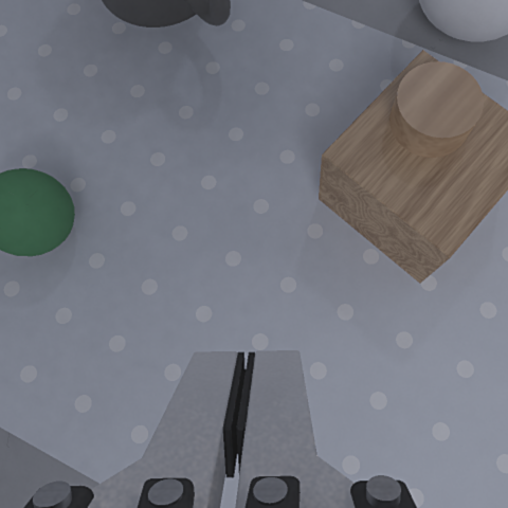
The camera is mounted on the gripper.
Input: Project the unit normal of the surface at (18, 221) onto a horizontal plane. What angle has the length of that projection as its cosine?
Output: 53 degrees
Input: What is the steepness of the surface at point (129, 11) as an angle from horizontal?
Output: 88 degrees
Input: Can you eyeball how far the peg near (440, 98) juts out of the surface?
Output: 1.6 cm
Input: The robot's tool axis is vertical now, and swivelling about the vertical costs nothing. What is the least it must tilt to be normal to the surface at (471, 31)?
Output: 78 degrees
